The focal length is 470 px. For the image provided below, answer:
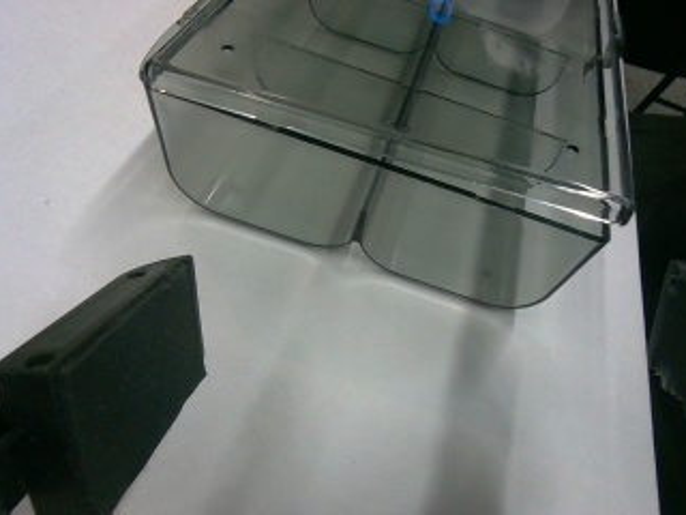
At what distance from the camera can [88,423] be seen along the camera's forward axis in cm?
6.4

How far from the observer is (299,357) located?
13.1 cm

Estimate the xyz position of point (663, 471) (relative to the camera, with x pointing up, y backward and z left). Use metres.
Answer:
(-0.066, -0.135, -0.099)

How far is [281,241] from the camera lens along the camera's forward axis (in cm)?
15.2

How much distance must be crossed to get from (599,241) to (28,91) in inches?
7.72

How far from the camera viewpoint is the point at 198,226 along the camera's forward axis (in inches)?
5.98

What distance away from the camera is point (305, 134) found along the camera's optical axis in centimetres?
11.5

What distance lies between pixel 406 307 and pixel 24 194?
12.3 centimetres

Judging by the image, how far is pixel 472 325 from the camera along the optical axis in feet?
0.469

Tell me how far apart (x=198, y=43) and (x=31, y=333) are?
0.090 m

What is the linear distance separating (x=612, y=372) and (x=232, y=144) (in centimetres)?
13.2

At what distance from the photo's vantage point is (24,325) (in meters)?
0.128

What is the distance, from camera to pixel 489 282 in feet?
0.449

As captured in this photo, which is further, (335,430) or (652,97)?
(652,97)

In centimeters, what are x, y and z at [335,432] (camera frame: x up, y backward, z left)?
(-4.5, -12.1, 0.2)

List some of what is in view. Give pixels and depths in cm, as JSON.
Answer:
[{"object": "box", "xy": [389, 140], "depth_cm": 11.3}]

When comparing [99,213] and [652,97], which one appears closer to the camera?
[99,213]

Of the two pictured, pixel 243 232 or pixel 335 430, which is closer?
pixel 335 430
